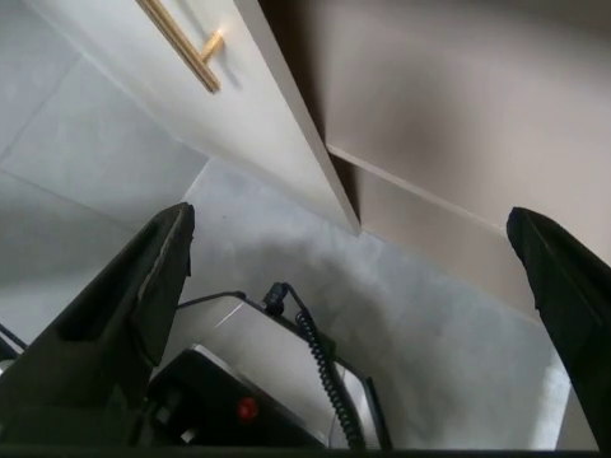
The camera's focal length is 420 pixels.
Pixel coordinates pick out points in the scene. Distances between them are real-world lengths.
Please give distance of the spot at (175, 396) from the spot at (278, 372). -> 21cm
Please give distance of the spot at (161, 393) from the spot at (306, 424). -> 29cm
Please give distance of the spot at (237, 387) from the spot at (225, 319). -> 13cm
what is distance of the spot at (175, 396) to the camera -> 82cm
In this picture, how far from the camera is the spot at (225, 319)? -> 85cm
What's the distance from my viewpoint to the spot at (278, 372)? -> 81cm
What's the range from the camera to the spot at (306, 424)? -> 78cm
